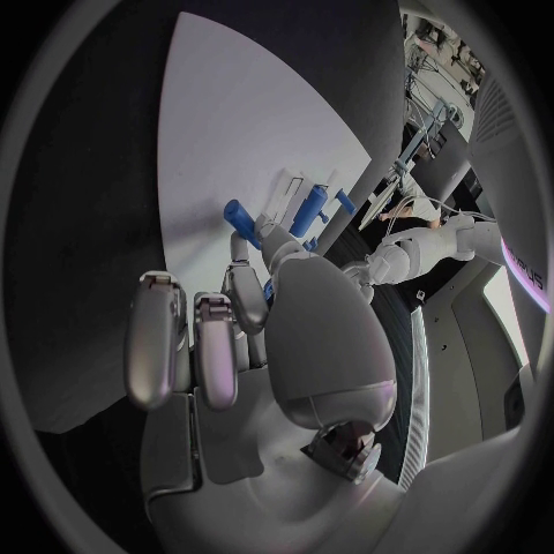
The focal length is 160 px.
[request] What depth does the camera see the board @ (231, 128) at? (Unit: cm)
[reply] Somewhere near 7.9cm.
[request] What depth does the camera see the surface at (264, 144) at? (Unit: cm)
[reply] Somewhere near 10.6cm.
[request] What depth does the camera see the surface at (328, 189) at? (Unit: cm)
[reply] Somewhere near 22.8cm.
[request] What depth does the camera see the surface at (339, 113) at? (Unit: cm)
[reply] Somewhere near 12.7cm.
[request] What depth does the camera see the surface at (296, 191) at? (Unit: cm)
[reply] Somewhere near 16.1cm.
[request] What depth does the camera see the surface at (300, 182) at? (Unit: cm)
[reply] Somewhere near 15.4cm.
